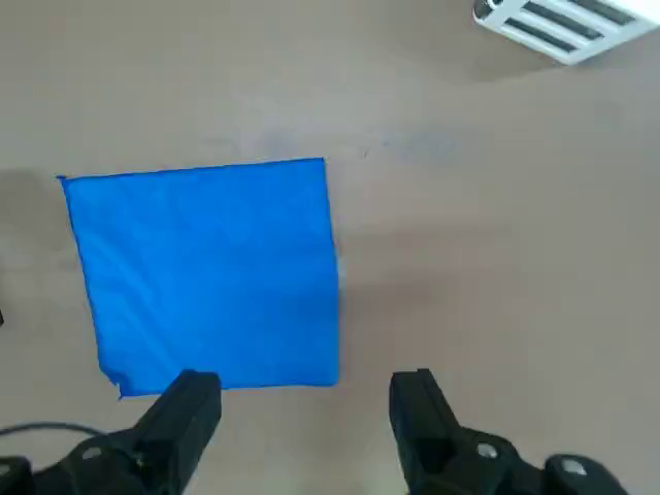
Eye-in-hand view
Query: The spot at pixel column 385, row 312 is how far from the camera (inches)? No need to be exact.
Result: 24
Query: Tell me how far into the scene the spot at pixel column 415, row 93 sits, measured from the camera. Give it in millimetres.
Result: 564
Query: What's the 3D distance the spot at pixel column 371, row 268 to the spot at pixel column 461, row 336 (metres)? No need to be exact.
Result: 0.18
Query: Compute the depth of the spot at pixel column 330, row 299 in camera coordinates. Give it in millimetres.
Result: 613
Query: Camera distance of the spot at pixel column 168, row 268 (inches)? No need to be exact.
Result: 24
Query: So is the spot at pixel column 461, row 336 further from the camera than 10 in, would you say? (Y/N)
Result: Y
